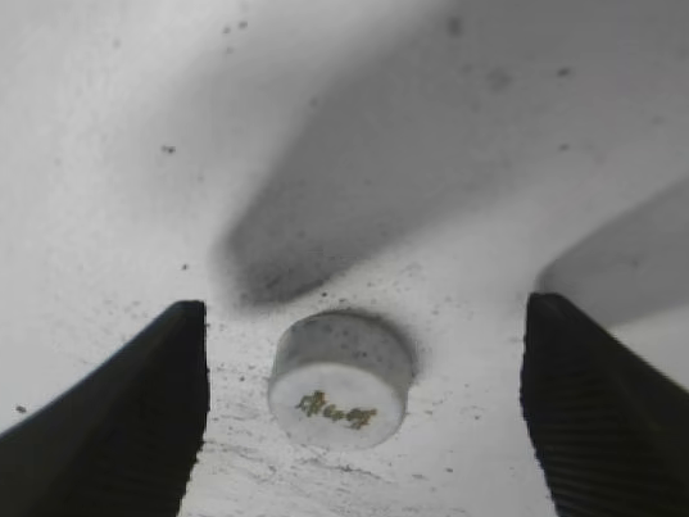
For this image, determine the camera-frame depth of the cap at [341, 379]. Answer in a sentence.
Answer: The camera is separated from the cap at [341, 379] by 123 millimetres.
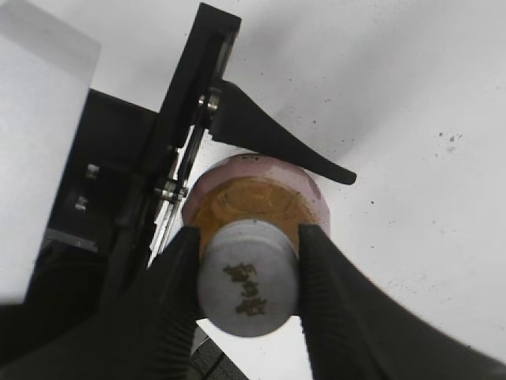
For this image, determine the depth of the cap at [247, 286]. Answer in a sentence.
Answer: The camera is separated from the cap at [247, 286] by 108 millimetres.
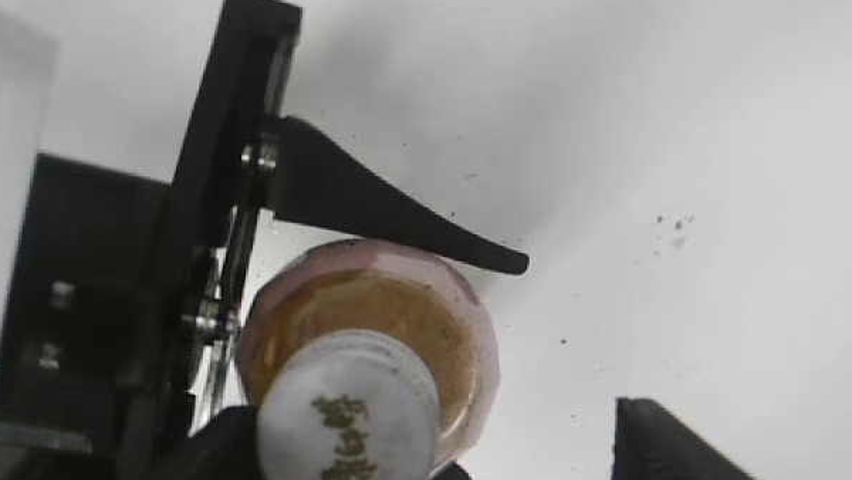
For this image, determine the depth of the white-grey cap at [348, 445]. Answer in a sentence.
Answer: The camera is separated from the white-grey cap at [348, 445] by 116 millimetres.
